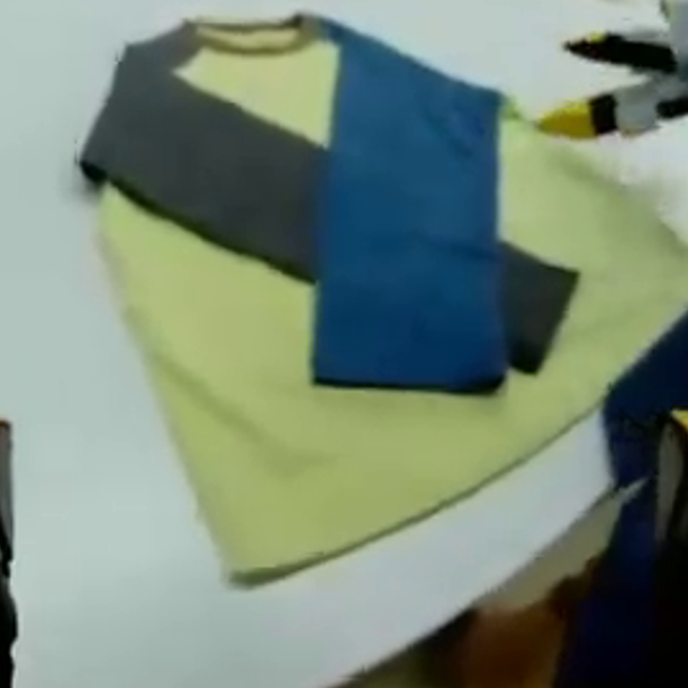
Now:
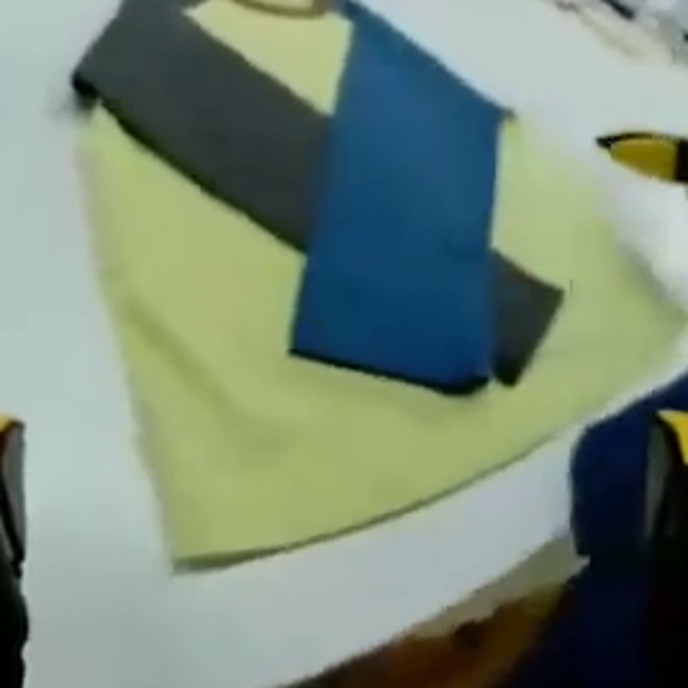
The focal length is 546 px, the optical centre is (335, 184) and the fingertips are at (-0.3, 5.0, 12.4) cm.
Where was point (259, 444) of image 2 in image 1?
[295, 468]
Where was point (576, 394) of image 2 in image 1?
[603, 371]
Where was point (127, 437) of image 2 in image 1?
[174, 478]
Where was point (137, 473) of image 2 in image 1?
[186, 507]
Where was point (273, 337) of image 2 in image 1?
[296, 370]
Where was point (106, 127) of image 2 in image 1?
[117, 203]
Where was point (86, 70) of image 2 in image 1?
[90, 153]
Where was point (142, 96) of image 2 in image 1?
[145, 165]
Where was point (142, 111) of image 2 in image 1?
[147, 180]
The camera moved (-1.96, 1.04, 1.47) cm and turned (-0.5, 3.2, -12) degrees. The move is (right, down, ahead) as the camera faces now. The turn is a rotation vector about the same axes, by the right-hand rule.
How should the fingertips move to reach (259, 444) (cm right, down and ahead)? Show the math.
Same point in image 1: (295, 468)
Lens distortion: significant, but it mostly cancels in the depth
Without the rotation = (295, 468) rotated by (0.5, -3.2, 12) degrees = (207, 447)
Parallax in x = 207 - 259 = -52 px
Pixels from centre = 207 - 335 = -128 px
Depth = (focal length × move right - pixels from centre × move ahead) / parallax = (546 × (-1.96) - (-128) × 1.47) / (-52) = (-1070.16 - (-188.16)) / (-52) = -882 / (-52) = 17.0 cm
Right of the camera ≈ -2.6 cm
Down from the camera ≈ 8.9 cm
From the fingertips = (right, down, depth) - fingertips = (-2.6, 8.9, 17.0) - (-0.3, 5.0, 12.4) = (-2.3, 3.9, 4.6) cm
If I closed now, would that point be between the fingertips? no
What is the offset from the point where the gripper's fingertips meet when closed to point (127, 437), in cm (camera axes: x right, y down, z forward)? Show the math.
Same point in image 1: (174, 478)
Lens distortion: too large to triangulate
Depth ≈ 15.4 cm
Right of the camera ≈ -6.8 cm
Down from the camera ≈ 8.2 cm
From the fingertips = (right, down, depth) - fingertips = (-6.8, 8.2, 15.4) - (-0.3, 5.0, 12.4) = (-6.5, 3.2, 3.0) cm
If I closed now, would that point be between the fingertips? no
